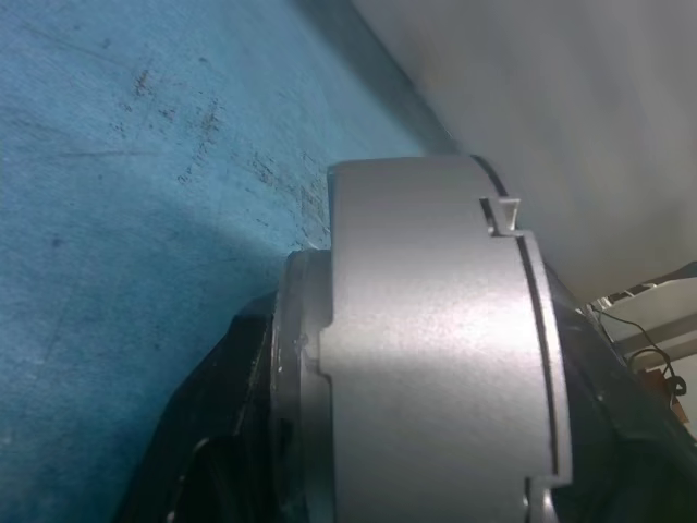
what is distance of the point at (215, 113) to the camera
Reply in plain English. Around 15.4 centimetres.
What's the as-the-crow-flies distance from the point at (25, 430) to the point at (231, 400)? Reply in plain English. About 3.4 centimetres apart.
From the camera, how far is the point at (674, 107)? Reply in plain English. The point at (674, 107) sits about 51.8 centimetres away.
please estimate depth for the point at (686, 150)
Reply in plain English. That's 57.1 centimetres.
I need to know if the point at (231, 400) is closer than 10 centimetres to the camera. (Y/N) Y.
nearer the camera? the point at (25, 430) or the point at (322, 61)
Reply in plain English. The point at (25, 430) is in front.
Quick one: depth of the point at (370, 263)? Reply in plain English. About 6.6 centimetres.
